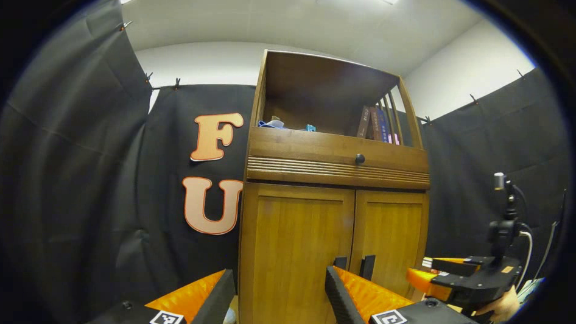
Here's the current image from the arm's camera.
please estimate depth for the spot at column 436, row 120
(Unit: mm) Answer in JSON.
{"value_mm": 1187}
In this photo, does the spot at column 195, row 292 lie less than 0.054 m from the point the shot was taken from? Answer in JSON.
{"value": false}
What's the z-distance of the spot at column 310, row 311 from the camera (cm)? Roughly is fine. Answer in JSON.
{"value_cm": 38}
